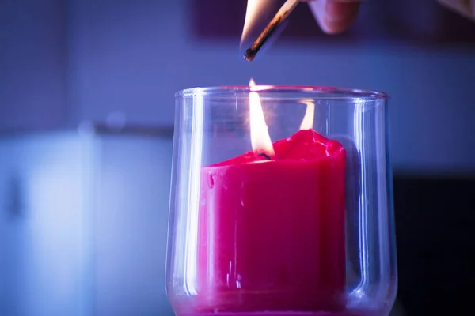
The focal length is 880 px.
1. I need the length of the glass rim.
8.0cm
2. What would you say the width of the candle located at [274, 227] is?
5.4cm
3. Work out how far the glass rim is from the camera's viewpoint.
32.8cm
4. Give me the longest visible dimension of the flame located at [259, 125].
2.9cm
